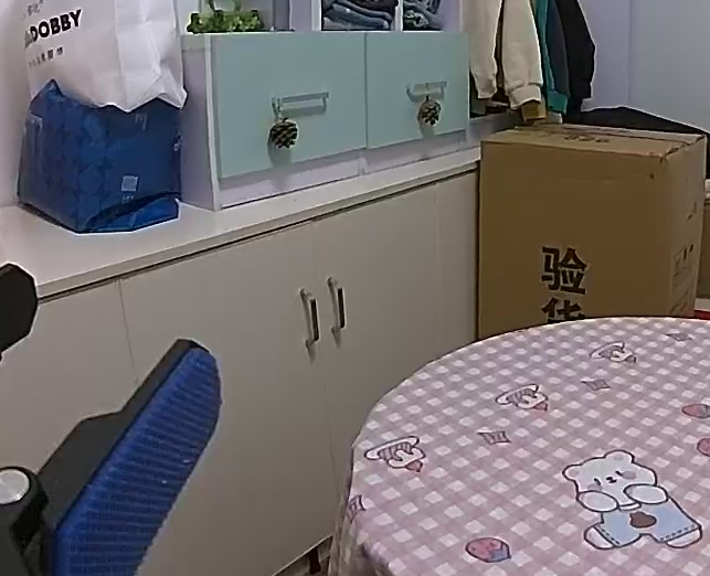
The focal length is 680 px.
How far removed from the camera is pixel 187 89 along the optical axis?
1.098 meters

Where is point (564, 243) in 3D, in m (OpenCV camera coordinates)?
(0.440, -0.090, 1.388)

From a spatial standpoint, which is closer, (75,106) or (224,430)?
(75,106)

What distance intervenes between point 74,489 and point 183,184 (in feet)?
3.716

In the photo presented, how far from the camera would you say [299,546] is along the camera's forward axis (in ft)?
4.257

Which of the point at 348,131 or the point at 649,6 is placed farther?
the point at 649,6

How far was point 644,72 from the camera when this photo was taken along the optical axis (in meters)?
1.785

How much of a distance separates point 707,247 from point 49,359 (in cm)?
147.0

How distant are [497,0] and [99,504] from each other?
161.6cm

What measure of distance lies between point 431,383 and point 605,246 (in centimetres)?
78.7

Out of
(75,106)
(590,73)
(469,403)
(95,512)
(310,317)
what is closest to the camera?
(95,512)

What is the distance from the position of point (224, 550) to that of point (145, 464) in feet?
3.810

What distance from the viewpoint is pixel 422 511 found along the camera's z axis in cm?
50.7

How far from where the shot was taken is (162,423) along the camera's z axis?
10.2 centimetres

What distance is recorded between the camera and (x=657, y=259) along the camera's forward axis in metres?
1.273

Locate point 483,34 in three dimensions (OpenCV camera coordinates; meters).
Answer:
(0.295, -0.597, 1.508)

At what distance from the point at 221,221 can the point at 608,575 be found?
32.32 inches

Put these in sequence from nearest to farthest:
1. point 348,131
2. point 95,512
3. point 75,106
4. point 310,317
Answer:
point 95,512 < point 75,106 < point 310,317 < point 348,131

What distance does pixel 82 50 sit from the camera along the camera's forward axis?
0.950 meters

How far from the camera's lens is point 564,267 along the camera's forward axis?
1.406 metres

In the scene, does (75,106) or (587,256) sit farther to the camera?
(587,256)

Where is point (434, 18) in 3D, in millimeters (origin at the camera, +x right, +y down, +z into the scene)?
(181, -648, 1540)

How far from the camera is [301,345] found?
119.9 centimetres
